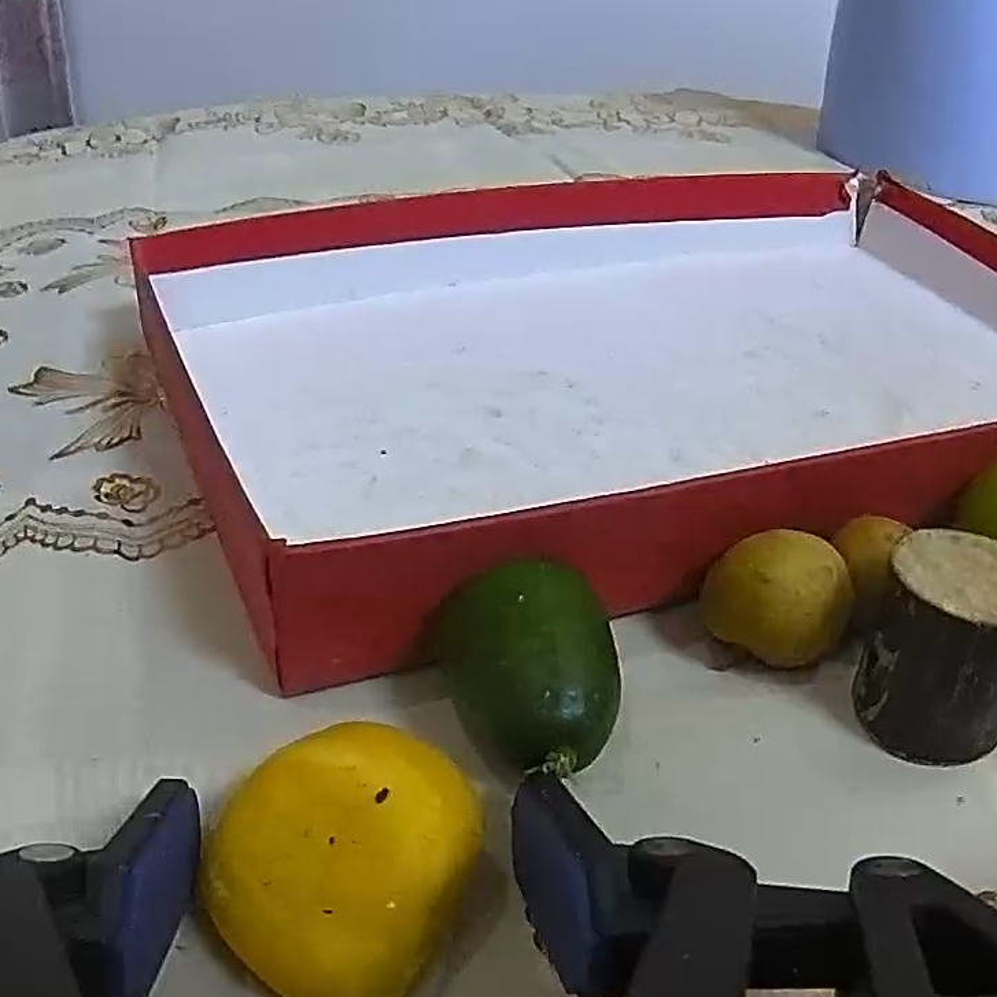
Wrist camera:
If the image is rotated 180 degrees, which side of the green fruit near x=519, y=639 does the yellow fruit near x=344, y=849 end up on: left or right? right
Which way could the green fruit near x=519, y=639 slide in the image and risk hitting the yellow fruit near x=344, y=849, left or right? left
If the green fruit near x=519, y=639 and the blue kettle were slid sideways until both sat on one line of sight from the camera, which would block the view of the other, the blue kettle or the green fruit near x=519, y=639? the green fruit
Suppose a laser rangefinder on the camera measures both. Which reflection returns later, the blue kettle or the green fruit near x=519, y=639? the blue kettle
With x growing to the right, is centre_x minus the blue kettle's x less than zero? yes
